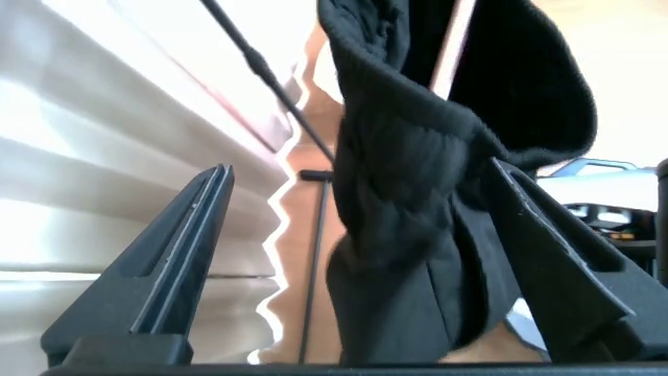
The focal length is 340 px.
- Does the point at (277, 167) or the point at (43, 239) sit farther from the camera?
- The point at (277, 167).
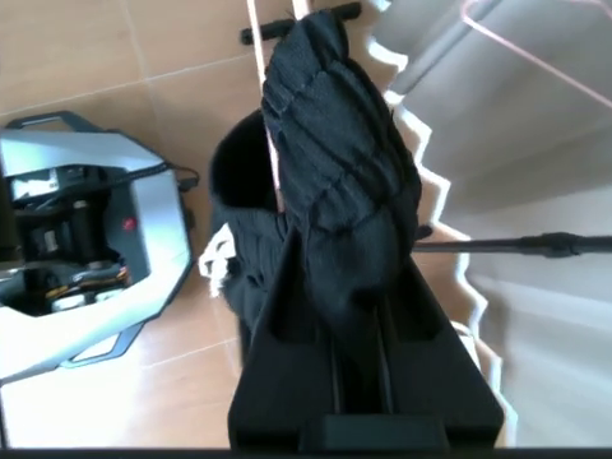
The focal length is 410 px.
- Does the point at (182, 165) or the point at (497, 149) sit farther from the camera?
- The point at (182, 165).
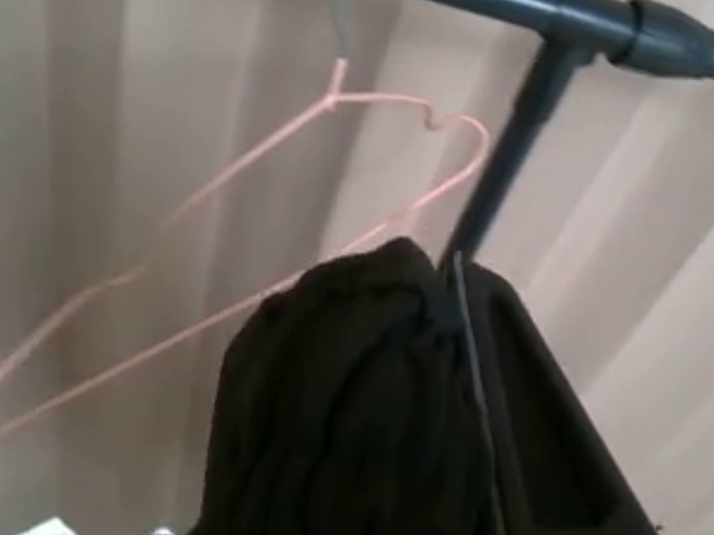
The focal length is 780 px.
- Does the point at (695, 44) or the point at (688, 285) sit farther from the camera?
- The point at (688, 285).
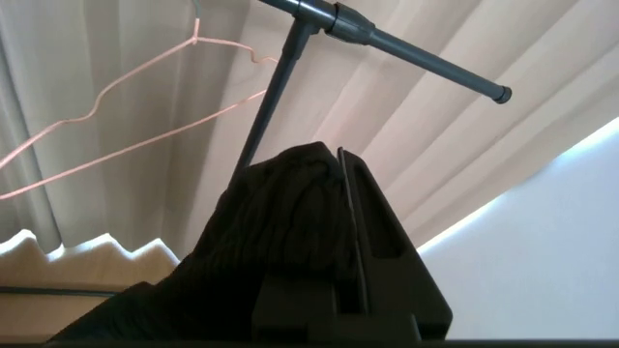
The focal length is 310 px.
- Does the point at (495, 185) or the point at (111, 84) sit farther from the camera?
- The point at (495, 185).
